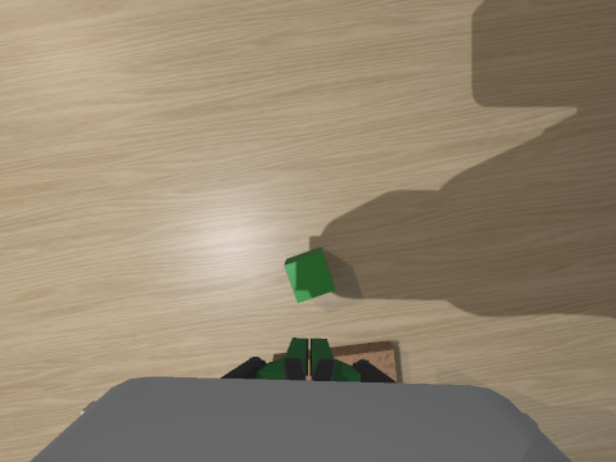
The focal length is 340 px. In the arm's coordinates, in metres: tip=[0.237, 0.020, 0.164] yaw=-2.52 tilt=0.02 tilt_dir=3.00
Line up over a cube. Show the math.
Cube: pixel (309, 275)
Spot straight below the gripper: (308, 294)
Offset right in the image ≈ 0.000 m
Offset up in the image ≈ 0.014 m
Image right, in the arm's axes = (cos(yaw), sin(yaw)) = (cos(-2.52), sin(-2.52)) = (-0.813, -0.582)
Image up, in the arm's axes = (-sin(yaw), cos(yaw)) = (0.582, -0.813)
Move = offset right * image right + offset up * image up = 0.000 * (-0.813, -0.582) + 0.014 * (0.582, -0.813) = (0.008, -0.011) m
New position = tip + move = (0.237, 0.020) + (0.008, -0.011) = (0.245, 0.009) m
Distance to move = sqrt(0.008^2 + (-0.011)^2) = 0.014 m
Lined up before the move (within 0.02 m)? 0.014 < 0.02, so yes
